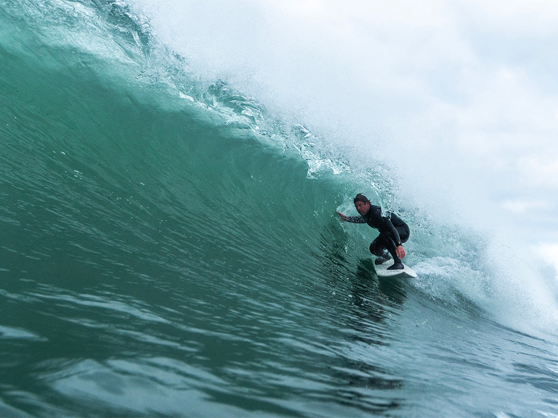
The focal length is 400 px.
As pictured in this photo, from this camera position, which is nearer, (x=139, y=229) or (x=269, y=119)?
(x=139, y=229)

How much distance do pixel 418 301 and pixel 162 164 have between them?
5314 millimetres

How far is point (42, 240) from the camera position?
387 cm

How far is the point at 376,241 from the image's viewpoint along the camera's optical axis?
27.3ft

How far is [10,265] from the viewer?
10.5 ft

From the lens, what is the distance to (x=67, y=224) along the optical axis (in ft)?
14.6

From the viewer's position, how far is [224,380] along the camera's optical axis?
2.20 meters

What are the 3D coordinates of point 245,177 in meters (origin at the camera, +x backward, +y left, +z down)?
(-9.24, 0.77, -0.72)

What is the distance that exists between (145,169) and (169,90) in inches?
177

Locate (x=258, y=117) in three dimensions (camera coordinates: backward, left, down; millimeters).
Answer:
(-11712, 600, -2653)

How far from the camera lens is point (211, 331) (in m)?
2.90

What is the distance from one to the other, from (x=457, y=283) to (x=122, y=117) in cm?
839

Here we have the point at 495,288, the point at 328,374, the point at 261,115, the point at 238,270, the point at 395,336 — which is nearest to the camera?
the point at 328,374

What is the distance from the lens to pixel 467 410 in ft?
8.53

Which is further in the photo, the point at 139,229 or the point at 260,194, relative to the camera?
the point at 260,194

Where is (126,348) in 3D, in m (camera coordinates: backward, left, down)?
(-2.34, 0.87, 0.80)

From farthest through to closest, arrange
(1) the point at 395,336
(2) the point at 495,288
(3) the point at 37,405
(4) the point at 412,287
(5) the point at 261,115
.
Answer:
(5) the point at 261,115 > (2) the point at 495,288 > (4) the point at 412,287 > (1) the point at 395,336 > (3) the point at 37,405

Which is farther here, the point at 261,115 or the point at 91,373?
the point at 261,115

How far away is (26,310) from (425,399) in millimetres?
2596

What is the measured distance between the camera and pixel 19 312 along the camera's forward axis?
2.51 metres

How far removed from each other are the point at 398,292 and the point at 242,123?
21.4 ft

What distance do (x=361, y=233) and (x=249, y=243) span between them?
4540 mm

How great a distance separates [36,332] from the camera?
2317 mm
